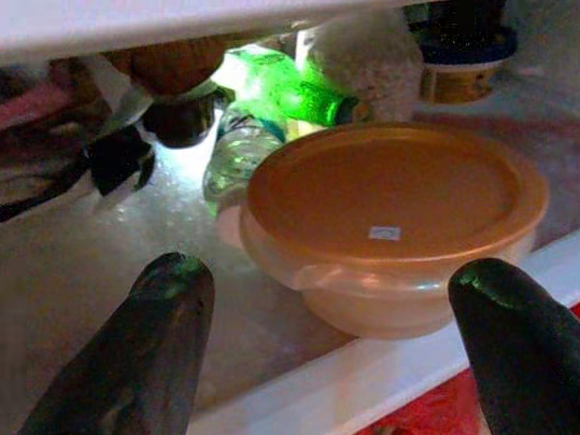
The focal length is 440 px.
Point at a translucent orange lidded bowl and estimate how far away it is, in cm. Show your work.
Location: (388, 221)
Edge pixels: (240, 230), (535, 230)
Apparent size = 535 - 240 = 295 px
True size ≈ 11.9 cm
Depth = focal length · true size / apparent size = 440 · 11.9 / 295 = 17.7 cm
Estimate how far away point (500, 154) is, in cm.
21.2
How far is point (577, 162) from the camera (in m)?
0.303
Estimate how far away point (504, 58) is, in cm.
38.8
